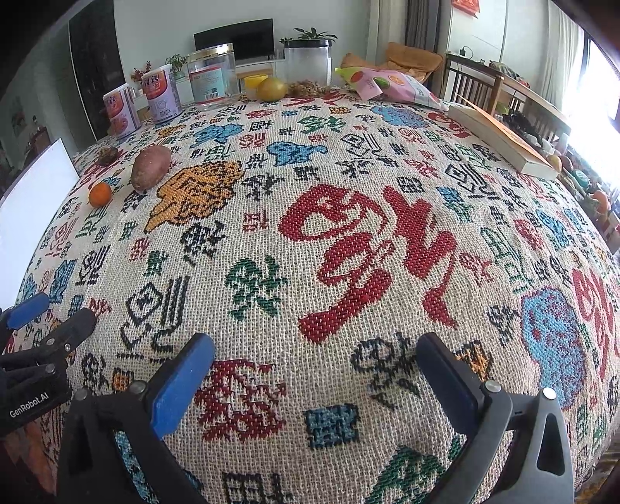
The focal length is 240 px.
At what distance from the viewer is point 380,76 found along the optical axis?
0.313m

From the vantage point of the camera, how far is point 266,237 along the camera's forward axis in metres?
0.154

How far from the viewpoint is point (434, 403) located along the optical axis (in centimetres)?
9.2

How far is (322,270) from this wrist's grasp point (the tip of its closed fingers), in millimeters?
36

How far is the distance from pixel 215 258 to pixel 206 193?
78 mm

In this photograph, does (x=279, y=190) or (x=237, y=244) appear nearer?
(x=237, y=244)

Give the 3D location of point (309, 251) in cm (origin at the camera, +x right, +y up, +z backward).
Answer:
(-0.3, 1.0, -14.5)

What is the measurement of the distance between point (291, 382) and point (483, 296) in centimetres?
12.5

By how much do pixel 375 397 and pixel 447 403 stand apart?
36mm

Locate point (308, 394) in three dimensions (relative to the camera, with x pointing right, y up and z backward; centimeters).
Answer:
(-0.2, -5.8, -9.8)

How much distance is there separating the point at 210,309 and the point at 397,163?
0.666 ft

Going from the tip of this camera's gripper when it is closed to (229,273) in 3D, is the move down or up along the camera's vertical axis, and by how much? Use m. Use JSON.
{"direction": "up", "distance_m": 0.033}

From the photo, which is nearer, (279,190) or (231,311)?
(231,311)

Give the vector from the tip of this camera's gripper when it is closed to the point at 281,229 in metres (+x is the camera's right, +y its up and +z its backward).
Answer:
(-0.023, 0.062, -0.029)

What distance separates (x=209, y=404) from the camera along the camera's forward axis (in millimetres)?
93

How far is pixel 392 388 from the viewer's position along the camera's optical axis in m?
0.099

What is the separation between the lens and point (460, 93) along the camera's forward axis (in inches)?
53.37

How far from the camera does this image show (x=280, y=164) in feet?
0.675

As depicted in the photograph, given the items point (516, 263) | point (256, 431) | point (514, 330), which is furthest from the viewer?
point (516, 263)

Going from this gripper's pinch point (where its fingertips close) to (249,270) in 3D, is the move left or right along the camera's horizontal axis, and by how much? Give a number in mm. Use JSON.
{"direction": "left", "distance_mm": 39}

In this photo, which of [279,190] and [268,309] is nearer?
[268,309]

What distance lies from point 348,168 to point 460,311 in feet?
0.476

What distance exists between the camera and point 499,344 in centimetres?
10.5

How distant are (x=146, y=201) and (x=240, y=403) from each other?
0.671 ft

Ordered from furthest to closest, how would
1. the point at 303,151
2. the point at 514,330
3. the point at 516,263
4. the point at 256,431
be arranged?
1. the point at 303,151
2. the point at 516,263
3. the point at 514,330
4. the point at 256,431

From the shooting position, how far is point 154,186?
20.1 centimetres

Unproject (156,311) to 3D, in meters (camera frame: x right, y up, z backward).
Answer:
(-0.096, -0.026, -0.121)
